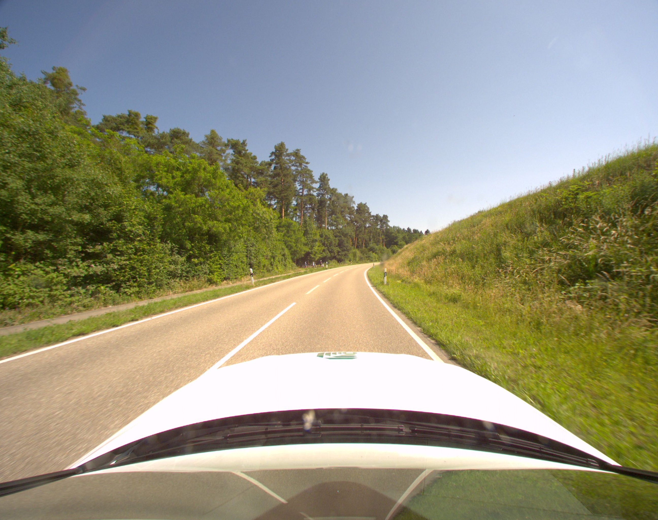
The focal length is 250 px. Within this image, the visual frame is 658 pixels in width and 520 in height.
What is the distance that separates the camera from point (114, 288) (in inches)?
419

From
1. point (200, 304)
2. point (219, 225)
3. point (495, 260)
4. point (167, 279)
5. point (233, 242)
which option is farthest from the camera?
point (233, 242)

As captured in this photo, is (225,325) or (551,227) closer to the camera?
(225,325)

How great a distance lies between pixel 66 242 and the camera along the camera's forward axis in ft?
29.5

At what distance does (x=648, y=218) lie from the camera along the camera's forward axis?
620 centimetres

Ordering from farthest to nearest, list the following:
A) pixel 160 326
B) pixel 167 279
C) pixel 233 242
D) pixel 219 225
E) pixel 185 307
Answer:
pixel 233 242 > pixel 219 225 > pixel 167 279 > pixel 185 307 > pixel 160 326

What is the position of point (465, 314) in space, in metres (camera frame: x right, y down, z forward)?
(3.32, 1.39, 6.20)

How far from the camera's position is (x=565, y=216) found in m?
9.45

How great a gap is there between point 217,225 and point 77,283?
22.2 ft

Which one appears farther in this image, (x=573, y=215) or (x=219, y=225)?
(x=219, y=225)

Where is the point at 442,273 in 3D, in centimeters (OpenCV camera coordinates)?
(521, 72, 1176)

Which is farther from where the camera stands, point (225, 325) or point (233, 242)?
point (233, 242)

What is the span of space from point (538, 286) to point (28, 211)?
15.8 metres

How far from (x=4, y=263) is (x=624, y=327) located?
1552 cm

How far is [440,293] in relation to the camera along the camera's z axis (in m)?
9.34

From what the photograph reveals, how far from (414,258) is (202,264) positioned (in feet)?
54.9

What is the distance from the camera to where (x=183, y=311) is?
727 cm

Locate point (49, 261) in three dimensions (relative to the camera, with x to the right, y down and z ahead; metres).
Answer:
(-10.93, 0.12, 9.48)

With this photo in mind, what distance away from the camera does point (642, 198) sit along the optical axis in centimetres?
663

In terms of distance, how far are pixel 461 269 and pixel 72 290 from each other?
16.0 m

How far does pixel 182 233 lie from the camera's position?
16.3 metres

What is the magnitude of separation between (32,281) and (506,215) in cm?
1966

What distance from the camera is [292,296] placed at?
10.2 meters
